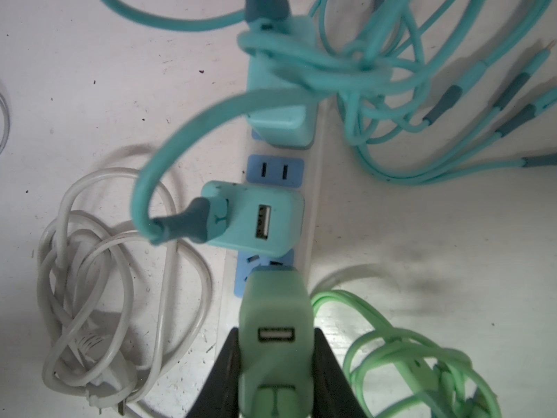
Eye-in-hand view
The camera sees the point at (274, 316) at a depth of 3 in.
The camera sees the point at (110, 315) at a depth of 8 in.
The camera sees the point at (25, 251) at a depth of 9 in.
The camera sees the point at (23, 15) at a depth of 8 in.
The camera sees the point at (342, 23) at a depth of 6 in.
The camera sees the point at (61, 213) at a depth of 7 in.
